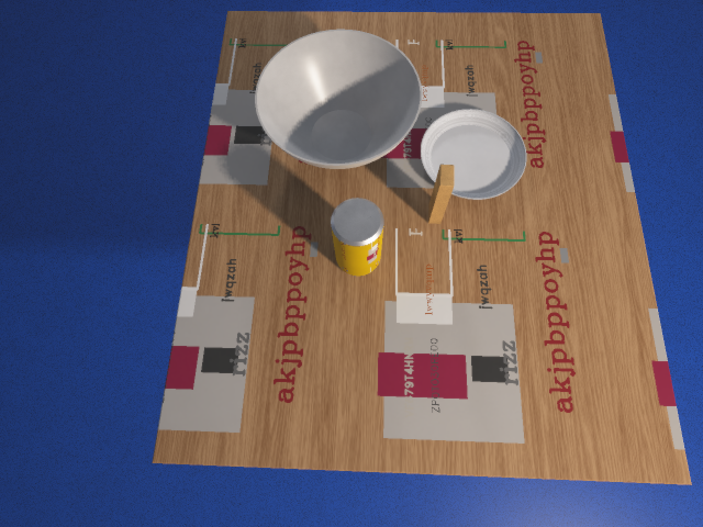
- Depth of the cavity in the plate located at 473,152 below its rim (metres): 0.016
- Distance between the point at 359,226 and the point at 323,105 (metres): 0.290
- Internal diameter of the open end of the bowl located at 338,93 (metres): 0.231
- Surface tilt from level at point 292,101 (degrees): 52
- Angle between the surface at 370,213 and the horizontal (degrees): 1
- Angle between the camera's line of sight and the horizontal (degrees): 70
